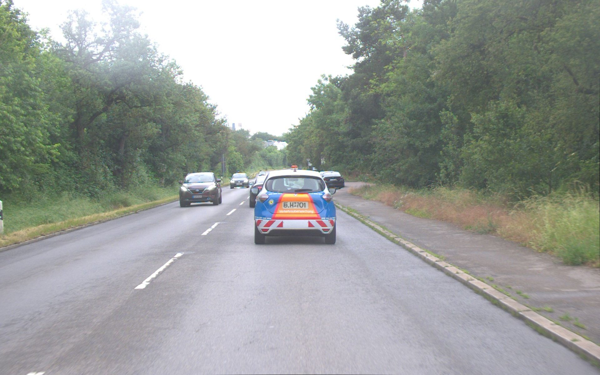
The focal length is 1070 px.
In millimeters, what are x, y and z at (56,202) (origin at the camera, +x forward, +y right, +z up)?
(43299, -9754, -741)

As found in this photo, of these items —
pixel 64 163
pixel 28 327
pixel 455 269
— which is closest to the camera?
pixel 28 327

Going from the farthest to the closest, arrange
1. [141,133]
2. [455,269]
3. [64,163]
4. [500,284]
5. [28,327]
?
[141,133] → [64,163] → [455,269] → [500,284] → [28,327]

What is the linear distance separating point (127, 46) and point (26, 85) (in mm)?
14473

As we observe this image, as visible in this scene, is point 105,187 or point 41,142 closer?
point 41,142

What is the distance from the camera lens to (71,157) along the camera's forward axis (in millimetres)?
50395

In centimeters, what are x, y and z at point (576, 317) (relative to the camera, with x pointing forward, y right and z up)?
(1036, 269, -128)

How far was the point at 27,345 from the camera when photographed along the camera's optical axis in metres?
9.76

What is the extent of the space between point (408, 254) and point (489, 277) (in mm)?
4977

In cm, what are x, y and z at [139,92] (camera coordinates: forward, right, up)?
(5111, -755, 434)

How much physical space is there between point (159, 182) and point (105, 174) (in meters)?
24.5

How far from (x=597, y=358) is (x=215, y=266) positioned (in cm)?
940

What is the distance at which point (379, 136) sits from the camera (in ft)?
193

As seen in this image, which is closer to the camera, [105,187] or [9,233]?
[9,233]

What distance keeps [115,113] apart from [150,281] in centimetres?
4644

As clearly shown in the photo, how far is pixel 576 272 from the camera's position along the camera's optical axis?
1498cm

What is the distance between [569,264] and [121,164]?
161 feet

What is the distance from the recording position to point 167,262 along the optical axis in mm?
17884

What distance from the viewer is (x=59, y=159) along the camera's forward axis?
4506 cm

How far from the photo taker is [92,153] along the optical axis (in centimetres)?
5327

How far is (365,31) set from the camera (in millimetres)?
61287

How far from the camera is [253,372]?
26.8ft

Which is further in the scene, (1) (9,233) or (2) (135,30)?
(2) (135,30)
